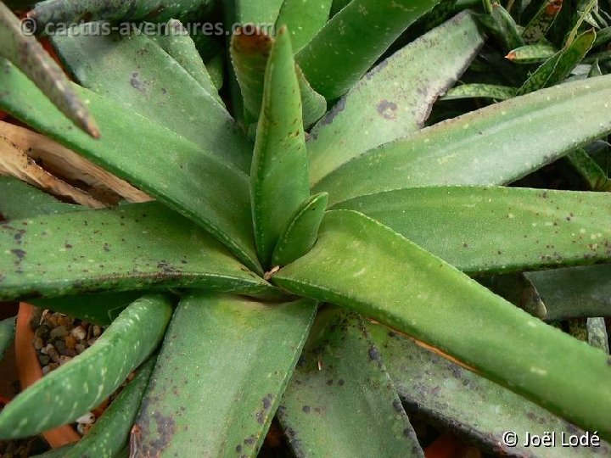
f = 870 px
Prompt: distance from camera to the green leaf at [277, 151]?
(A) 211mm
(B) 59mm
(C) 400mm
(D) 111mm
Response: C

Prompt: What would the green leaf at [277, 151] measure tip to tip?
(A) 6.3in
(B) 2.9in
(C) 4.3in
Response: C

